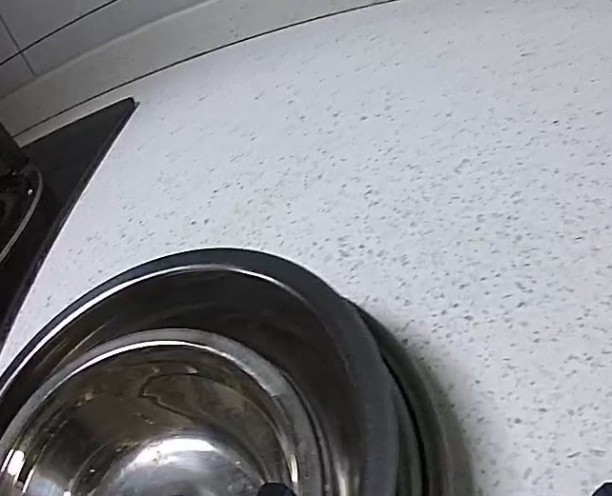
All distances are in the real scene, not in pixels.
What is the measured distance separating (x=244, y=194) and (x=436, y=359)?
171 mm

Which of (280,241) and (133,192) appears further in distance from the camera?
(133,192)

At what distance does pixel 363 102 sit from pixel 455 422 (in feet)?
0.779

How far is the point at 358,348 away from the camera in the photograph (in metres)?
0.164

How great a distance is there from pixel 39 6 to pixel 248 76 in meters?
0.289

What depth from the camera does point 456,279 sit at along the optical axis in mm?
234

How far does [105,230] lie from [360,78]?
19.9 cm

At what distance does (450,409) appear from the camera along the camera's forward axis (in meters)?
0.192

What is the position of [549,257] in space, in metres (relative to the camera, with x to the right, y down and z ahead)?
(0.098, 0.002, 0.224)

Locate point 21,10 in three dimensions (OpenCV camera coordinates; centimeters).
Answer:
(-32.4, -26.8, 55.8)

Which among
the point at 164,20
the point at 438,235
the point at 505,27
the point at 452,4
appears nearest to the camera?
the point at 438,235

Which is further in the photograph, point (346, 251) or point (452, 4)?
point (452, 4)

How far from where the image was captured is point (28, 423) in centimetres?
19.5

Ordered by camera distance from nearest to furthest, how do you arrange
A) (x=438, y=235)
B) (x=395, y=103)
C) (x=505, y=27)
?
(x=438, y=235) < (x=395, y=103) < (x=505, y=27)

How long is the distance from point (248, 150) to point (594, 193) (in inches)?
8.56

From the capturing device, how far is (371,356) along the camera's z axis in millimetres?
160

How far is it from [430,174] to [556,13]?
0.684 feet

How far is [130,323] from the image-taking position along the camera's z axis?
220 mm

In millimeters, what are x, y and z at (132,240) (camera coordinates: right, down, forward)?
(-109, -7, 356)

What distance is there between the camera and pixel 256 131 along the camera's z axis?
39.2 centimetres

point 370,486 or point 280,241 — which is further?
point 280,241

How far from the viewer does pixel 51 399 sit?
0.657 ft

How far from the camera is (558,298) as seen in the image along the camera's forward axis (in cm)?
20.9
